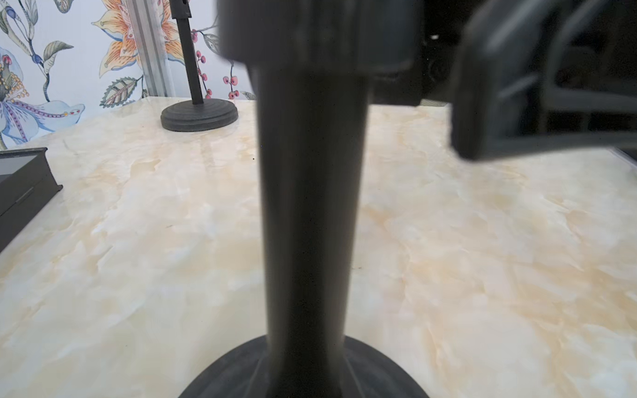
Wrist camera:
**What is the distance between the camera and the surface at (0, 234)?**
Its depth is about 213 mm.

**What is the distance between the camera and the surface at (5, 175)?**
Its depth is about 229 mm.

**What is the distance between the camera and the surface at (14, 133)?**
Its depth is about 416 mm.

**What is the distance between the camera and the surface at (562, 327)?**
Its depth is about 168 mm.

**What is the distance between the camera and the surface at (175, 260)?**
Its depth is about 209 mm.

